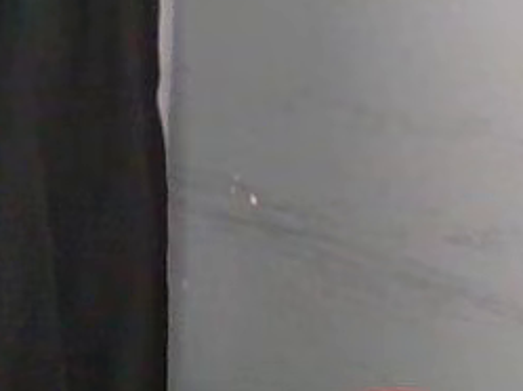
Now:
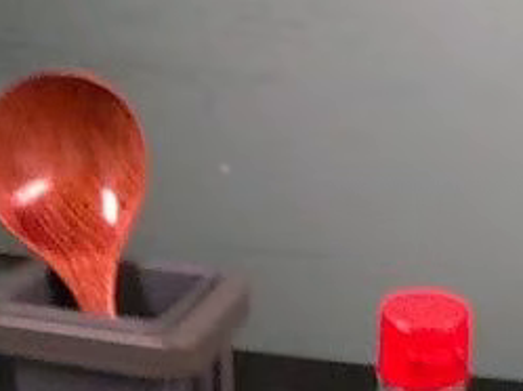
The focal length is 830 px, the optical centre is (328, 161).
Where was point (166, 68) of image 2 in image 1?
[498, 308]
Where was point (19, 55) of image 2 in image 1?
[331, 250]
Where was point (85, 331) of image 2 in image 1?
out of view
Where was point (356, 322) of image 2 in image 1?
out of view
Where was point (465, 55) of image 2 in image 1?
out of view
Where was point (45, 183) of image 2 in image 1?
out of view
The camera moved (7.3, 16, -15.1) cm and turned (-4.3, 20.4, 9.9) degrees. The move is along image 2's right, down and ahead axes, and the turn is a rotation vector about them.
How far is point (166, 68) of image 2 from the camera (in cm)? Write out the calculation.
In image 1: (498, 308)
Lens distortion: small
Corrected for the turn = (498, 308) rotated by (4.3, -20.4, -9.9) degrees = (217, 237)
Disparity in y = 237 − 68 = 169 px
Pixels from centre = 237 − 161 = 76 px
Depth = (focal length × move down − pixels from centre × move ahead) ÷ disparity = (830 × 16 − 76 × (-15.1)) ÷ 169 = (13280 − (-1147.6)) ÷ 169 = 14427.6 ÷ 169 = 85.4 cm
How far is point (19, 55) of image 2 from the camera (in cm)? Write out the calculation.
In image 1: (331, 250)
Lens distortion: small
Corrected for the turn = (331, 250) rotated by (4.3, -20.4, -9.9) degrees = (36, 215)
Disparity in y = 215 − 55 = 160 px
Pixels from centre = 215 − 161 = 54 px
Depth = (focal length × move down − pixels from centre × move ahead) ÷ disparity = (830 × 16 − 54 × (-15.1)) ÷ 160 = (13280 − (-815.4)) ÷ 160 = 14095.4 ÷ 160 = 88.1 cm
